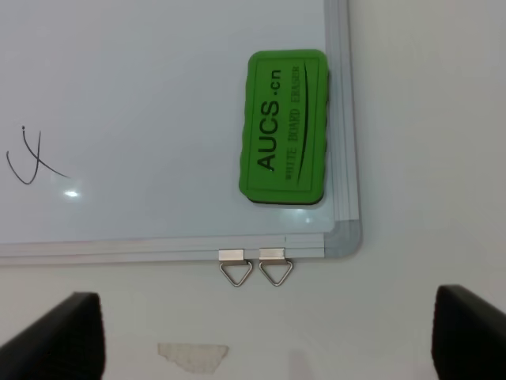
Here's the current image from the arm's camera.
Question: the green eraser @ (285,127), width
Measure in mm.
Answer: approx. 56 mm

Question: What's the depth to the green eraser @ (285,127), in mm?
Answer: approx. 331 mm

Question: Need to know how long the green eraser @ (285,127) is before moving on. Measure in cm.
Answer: approx. 10.9 cm

